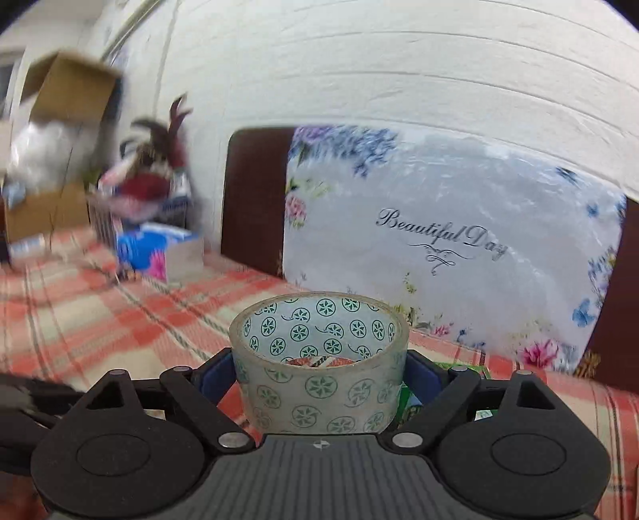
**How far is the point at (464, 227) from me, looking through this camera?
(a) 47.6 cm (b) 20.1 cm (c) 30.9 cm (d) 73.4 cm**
c

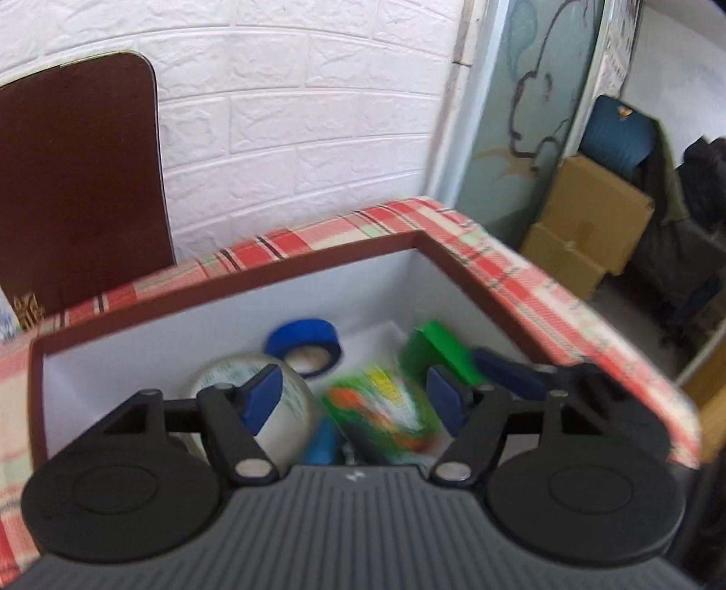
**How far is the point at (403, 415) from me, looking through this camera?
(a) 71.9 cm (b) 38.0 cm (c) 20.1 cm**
c

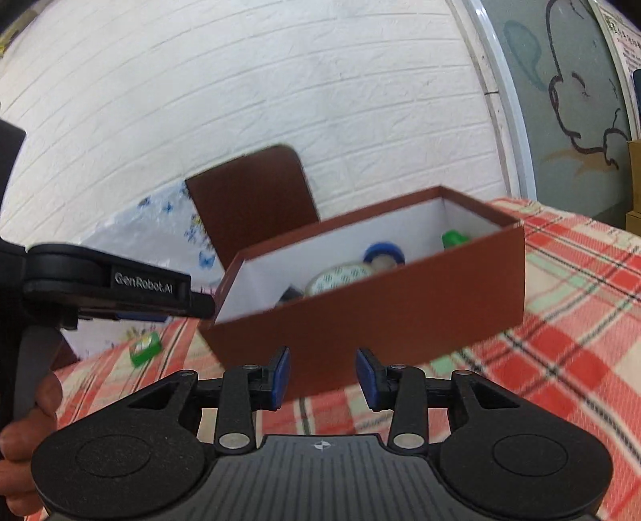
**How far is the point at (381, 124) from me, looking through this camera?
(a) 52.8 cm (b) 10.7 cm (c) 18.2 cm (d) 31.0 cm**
a

